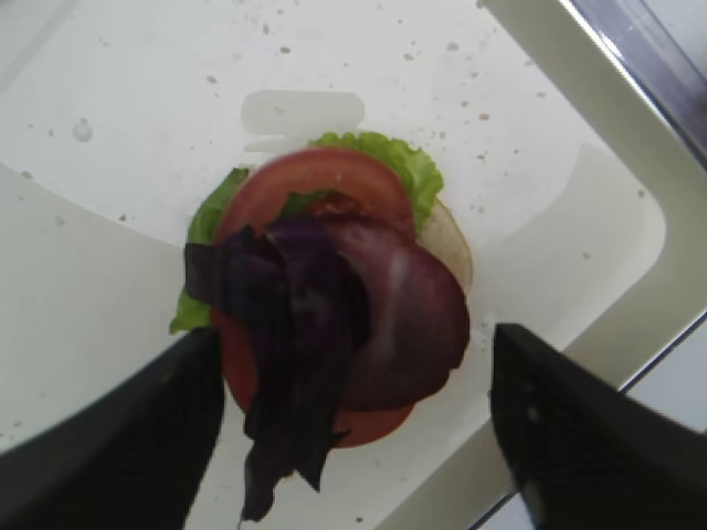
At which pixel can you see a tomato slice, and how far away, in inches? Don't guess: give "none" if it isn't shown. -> (313,186), 6.1 in
